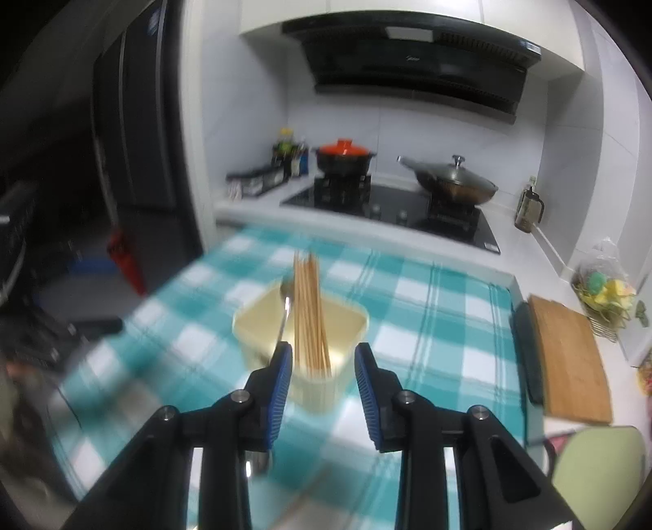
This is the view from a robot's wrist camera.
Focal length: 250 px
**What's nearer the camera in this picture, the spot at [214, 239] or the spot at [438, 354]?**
The spot at [438, 354].

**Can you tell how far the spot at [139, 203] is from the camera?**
About 100.5 centimeters.

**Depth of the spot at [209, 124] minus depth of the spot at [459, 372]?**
About 31.3 centimeters.

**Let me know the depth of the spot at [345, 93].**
About 92.9 centimeters.

